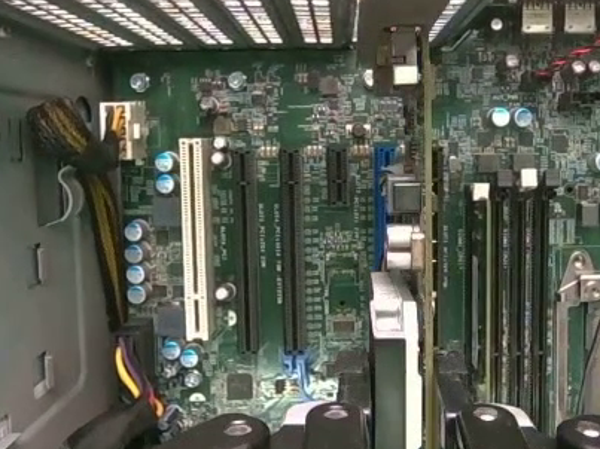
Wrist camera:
### Camera-to-spot at [565, 412] range?
26.0 cm

### Quick one: depth of the spot at [84, 369]?
24.5 cm

### For this image, determine the depth of the spot at [27, 176].
20.4 cm

### For this image, determine the depth of the spot at [140, 115].
25.0 cm

